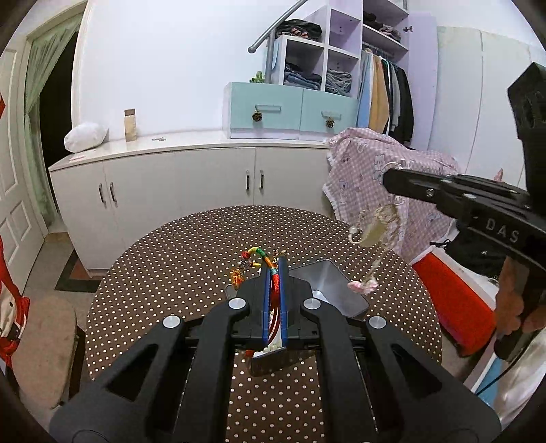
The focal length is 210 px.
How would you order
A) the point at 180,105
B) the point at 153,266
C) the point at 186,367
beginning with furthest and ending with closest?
1. the point at 180,105
2. the point at 153,266
3. the point at 186,367

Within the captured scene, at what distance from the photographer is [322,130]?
1.095m

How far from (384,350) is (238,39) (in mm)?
1482

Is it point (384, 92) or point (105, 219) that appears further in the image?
point (384, 92)

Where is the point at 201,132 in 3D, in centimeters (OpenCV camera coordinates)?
(-43.9, -46.9, 115.1)

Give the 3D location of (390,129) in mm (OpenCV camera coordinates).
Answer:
(749, -524, 1140)

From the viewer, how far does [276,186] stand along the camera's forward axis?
1.064 m

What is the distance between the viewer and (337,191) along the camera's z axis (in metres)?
1.127

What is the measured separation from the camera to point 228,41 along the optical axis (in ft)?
3.198

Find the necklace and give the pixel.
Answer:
(375, 228)

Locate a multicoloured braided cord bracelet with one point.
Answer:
(262,255)

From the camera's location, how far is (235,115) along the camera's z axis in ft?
3.022

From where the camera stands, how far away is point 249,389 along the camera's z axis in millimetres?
161

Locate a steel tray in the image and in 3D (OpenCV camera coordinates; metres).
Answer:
(328,279), at (0.074, 0.095, 0.273)

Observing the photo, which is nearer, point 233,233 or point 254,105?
point 233,233

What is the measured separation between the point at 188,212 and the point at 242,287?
974mm

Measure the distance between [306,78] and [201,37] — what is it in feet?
2.375

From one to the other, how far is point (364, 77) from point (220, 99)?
0.894 metres

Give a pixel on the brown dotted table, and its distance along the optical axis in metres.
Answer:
(177, 273), 0.301 metres

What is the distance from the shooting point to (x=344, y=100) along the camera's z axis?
3.404ft

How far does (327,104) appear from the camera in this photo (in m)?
1.028
